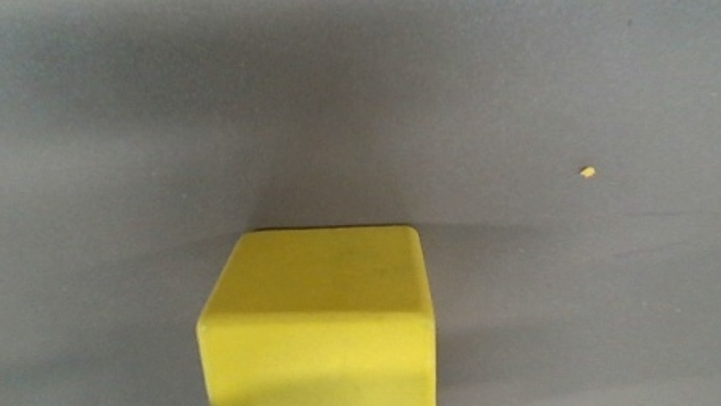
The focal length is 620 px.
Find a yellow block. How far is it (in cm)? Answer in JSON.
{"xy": [314, 325], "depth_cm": 12.7}
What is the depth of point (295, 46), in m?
0.153
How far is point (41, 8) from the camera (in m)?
0.150
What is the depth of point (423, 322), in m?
0.127
